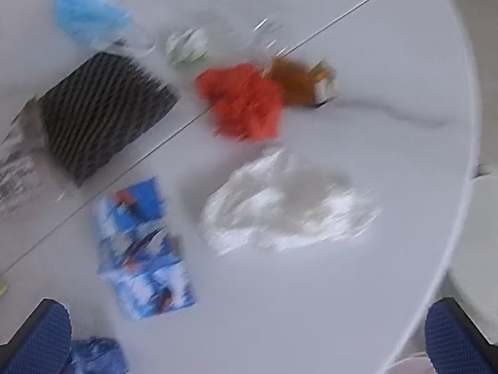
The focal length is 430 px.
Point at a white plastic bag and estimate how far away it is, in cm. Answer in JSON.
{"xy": [283, 212], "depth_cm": 30.0}
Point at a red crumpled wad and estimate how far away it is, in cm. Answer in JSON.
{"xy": [241, 101], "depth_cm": 32.4}
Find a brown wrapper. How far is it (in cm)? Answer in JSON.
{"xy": [304, 80], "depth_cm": 35.2}
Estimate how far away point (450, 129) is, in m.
0.344
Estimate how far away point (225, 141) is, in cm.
34.8
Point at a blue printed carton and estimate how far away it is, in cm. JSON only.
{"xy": [144, 257], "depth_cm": 25.2}
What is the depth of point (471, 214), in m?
0.645
